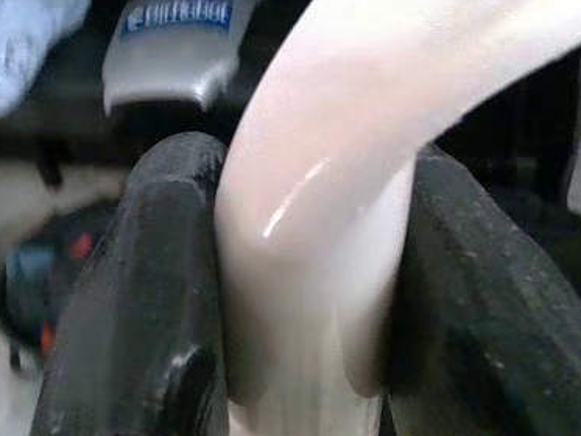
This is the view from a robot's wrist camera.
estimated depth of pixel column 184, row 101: 0.68 meters.
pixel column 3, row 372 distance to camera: 0.98 meters.
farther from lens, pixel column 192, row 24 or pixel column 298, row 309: Pixel column 192, row 24.
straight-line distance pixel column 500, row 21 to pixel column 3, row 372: 1.06 meters.
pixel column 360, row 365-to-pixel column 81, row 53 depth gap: 0.71 meters.
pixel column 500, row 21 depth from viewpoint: 0.08 meters.
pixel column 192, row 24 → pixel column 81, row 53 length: 0.17 meters.
